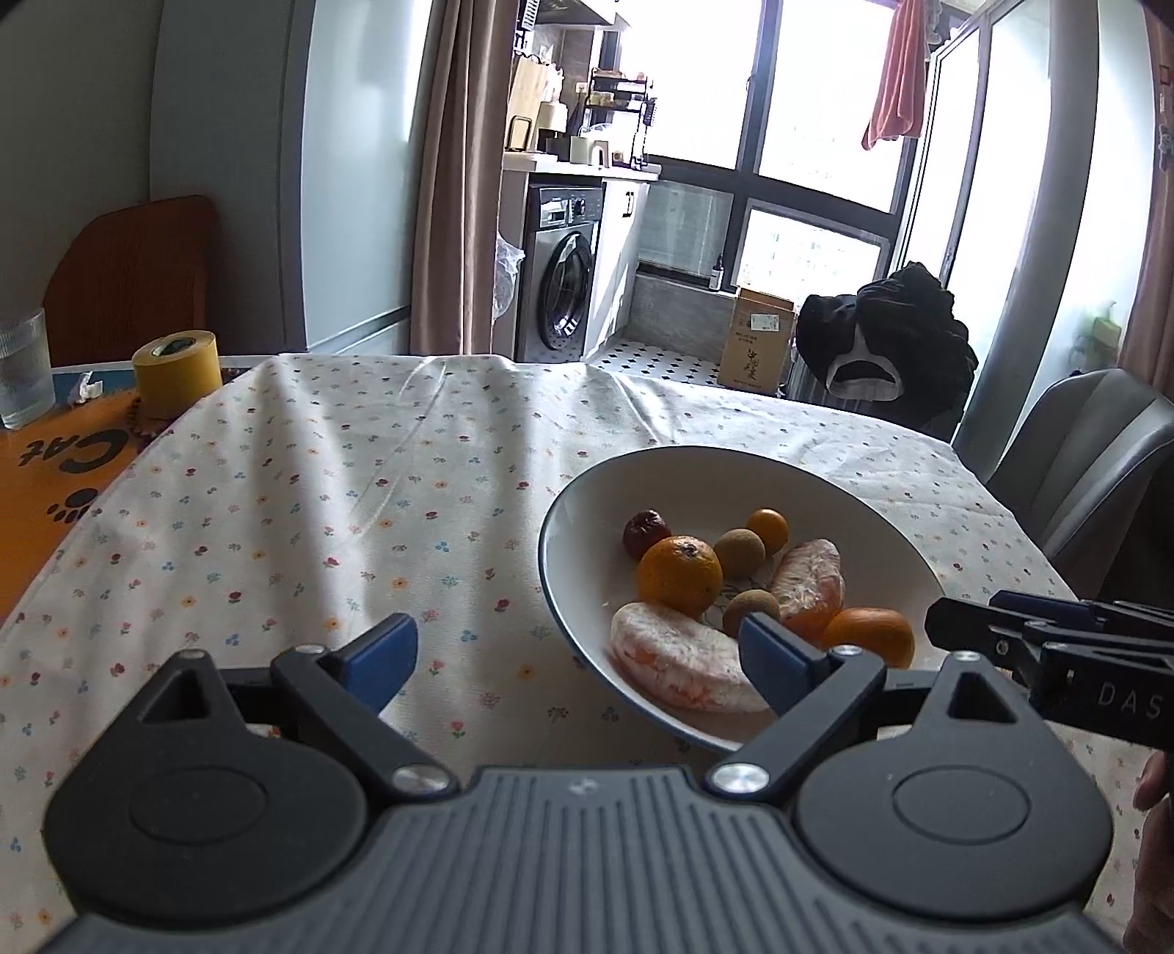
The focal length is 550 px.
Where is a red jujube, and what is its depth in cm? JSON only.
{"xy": [646, 533], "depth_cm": 26.5}
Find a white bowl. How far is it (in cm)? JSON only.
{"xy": [566, 507], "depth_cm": 25.7}
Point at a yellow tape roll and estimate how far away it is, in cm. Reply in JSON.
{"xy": [178, 371], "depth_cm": 33.6}
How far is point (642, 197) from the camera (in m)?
2.353
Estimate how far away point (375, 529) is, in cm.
27.8
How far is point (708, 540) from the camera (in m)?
0.292
